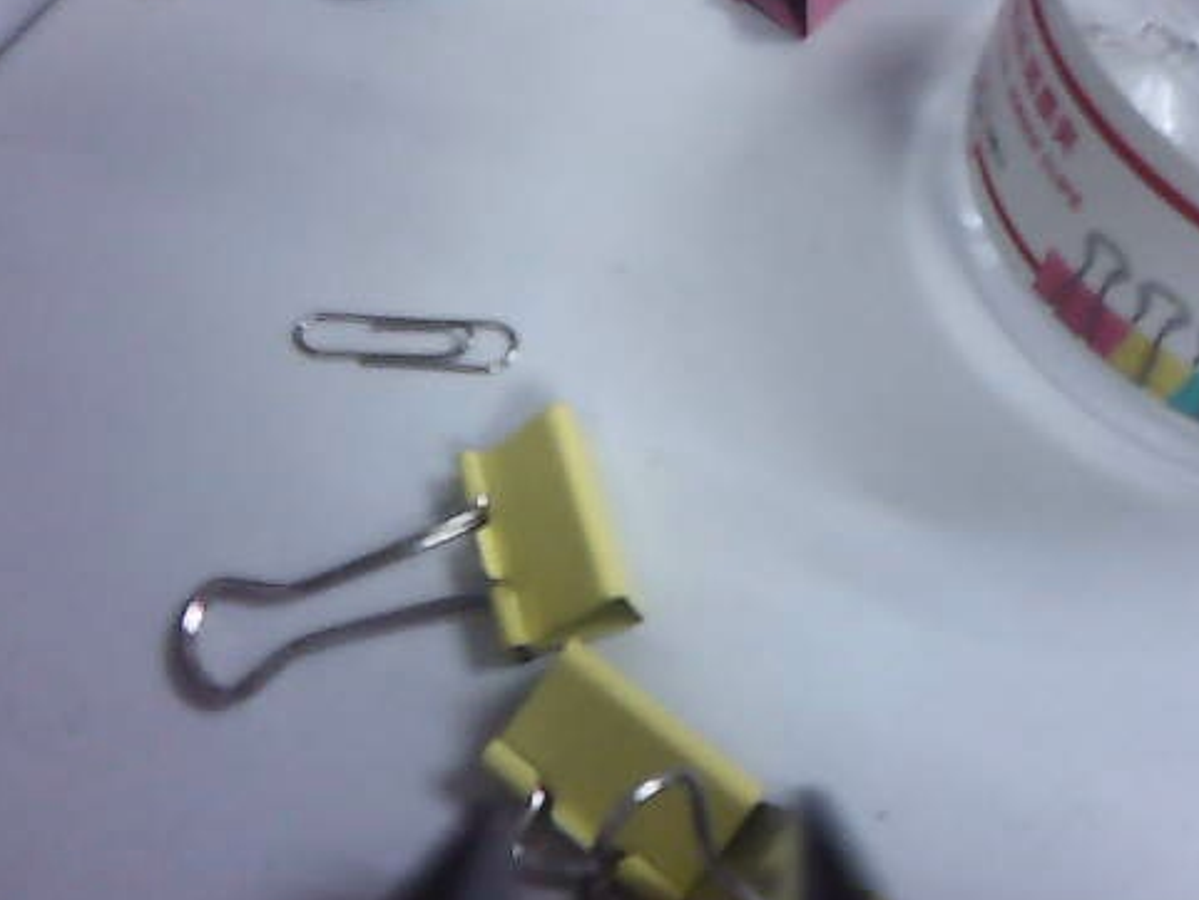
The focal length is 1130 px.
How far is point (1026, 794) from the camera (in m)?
0.128
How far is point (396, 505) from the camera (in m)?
0.137
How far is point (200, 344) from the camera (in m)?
0.145
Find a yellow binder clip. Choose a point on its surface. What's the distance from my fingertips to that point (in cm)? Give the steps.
Where the fingertips would meet: at (654, 828), depth ≈ 9.5 cm
Yellow binder clip: at (536, 510), depth ≈ 13.0 cm
Forward = object depth - fingertip depth = 13.0 - 9.5 = 3.5 cm
Right of the fingertips ≈ -1.7 cm
Down from the fingertips ≈ -2.2 cm
Straight-line distance = sqrt(forward^2 + right^2 + down^2) = sqrt(3.5^2 + (-1.7)^2 + (-2.2)^2) = 4.5 cm
